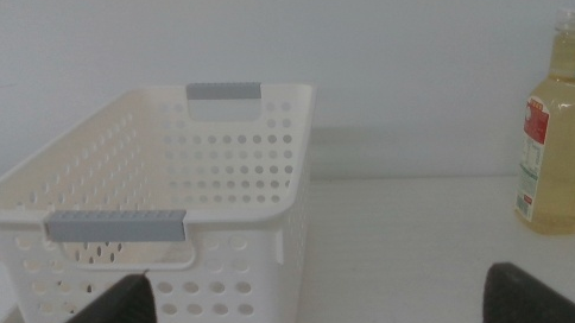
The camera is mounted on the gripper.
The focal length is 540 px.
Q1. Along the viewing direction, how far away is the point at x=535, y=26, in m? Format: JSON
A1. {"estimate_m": 0.573}

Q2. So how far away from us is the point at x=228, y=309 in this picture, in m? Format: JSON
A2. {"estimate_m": 0.304}

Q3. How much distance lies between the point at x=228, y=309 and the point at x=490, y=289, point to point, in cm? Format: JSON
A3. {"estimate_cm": 21.3}

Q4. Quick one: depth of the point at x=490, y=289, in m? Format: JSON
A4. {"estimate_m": 0.113}

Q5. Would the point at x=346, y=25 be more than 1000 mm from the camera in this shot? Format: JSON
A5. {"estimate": false}

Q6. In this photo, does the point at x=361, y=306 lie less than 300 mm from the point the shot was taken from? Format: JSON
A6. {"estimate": false}

